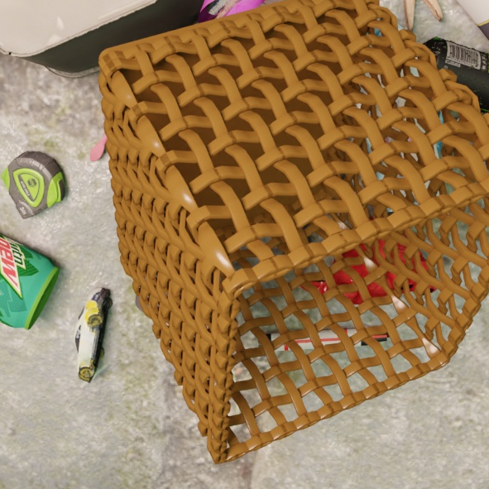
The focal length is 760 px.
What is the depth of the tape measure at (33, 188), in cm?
80.2
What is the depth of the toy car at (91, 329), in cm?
83.1
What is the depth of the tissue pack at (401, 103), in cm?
70.5
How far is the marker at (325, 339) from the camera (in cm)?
81.7
